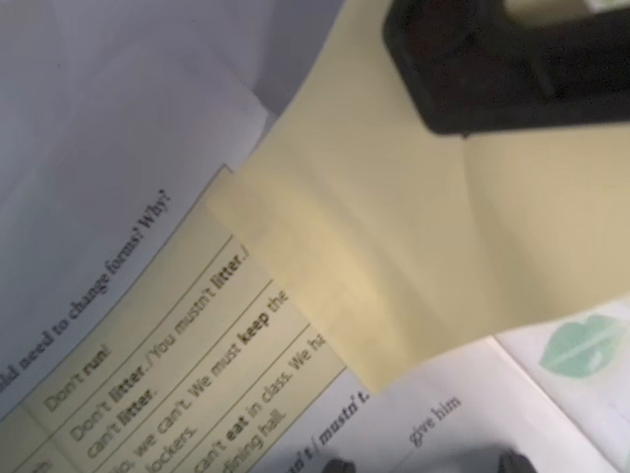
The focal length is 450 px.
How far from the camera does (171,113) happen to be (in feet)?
0.385

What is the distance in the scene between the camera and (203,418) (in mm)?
109

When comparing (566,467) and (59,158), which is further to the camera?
(59,158)

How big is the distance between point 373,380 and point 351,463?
0.053ft

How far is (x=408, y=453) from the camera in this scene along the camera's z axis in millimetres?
100

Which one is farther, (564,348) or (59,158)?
(59,158)

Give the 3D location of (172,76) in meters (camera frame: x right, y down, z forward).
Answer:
(-0.032, -0.037, 0.118)

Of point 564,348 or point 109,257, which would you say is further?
point 109,257

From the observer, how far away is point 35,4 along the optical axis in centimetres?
12.5

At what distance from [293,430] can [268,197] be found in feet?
0.158

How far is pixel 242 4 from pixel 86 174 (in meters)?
0.052

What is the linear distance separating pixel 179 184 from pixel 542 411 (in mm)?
97

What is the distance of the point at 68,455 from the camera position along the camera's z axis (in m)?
0.116

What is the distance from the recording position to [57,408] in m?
0.118

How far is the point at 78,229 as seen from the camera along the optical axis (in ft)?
0.394

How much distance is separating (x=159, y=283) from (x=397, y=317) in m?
0.053

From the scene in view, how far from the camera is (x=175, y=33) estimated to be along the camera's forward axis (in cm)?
11.8

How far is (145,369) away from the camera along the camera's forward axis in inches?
4.44

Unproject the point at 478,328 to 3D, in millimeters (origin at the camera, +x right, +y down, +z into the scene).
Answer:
(37, 20, 99)

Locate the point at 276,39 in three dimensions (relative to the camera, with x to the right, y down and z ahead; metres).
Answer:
(-0.009, -0.046, 0.113)
